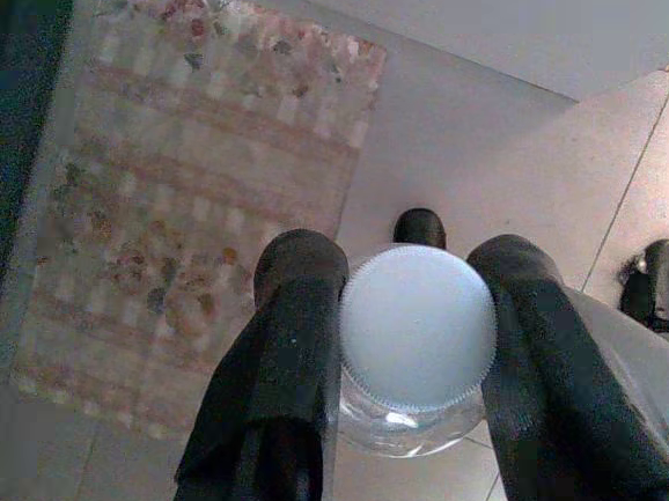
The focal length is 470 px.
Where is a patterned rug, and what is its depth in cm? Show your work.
Pixel: (225, 109)
Opposite edges: (123, 423), (252, 4)
Apparent span = √((252 − 123)² + (423 − 4)²) = 438 px
Real span ≈ 62.0 cm
Distance = focal length × real span ÷ apparent span = 470 × 62.0 ÷ 438 = 66.5 cm
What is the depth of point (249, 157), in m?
0.628
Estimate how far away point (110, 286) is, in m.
0.664
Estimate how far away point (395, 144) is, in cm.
62.1
